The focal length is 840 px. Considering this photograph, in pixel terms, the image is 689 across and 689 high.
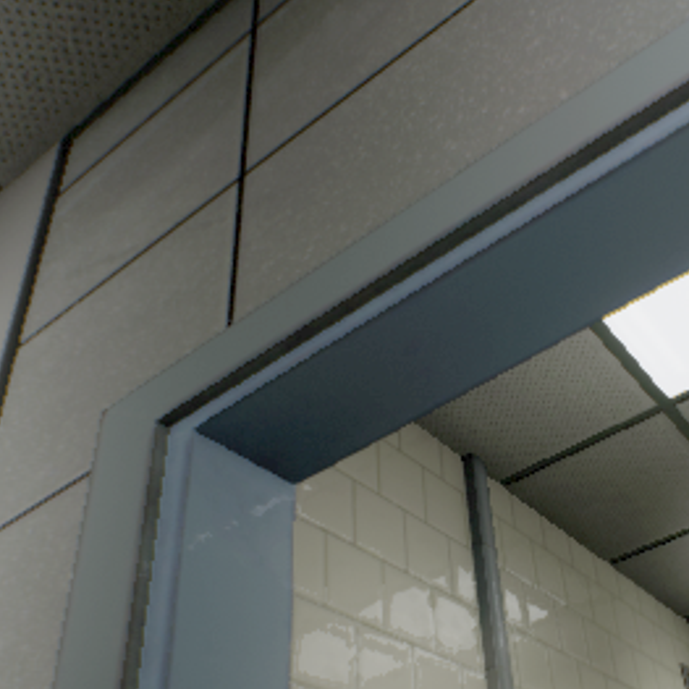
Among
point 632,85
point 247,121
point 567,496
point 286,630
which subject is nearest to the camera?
point 632,85

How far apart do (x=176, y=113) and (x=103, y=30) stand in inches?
13.2

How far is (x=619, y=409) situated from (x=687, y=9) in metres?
2.33

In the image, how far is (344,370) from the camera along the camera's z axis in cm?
120

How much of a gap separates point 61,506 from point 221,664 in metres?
0.48

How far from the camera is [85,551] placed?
127 centimetres

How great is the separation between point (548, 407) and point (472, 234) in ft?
7.25

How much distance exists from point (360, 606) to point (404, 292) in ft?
5.14

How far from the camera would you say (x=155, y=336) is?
5.06 ft

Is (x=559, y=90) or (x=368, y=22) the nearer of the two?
(x=559, y=90)

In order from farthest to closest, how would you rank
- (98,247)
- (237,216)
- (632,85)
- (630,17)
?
(98,247)
(237,216)
(630,17)
(632,85)

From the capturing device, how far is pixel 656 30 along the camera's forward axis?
104 centimetres

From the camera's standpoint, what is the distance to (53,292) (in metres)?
1.99

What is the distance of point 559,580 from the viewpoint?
3.53 meters

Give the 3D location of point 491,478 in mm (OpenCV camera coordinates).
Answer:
(623, 567, 3490)

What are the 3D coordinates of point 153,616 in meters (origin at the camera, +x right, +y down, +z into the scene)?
(-0.24, 0.35, 1.11)

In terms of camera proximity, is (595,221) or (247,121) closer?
(595,221)

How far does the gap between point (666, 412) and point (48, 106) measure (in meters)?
2.26

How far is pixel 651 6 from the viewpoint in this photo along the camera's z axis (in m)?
1.07

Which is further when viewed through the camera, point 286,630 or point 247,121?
point 247,121

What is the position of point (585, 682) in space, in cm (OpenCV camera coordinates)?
(100, 142, 325)

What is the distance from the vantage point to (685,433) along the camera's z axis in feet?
10.8

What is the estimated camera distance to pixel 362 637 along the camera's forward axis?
7.76 feet
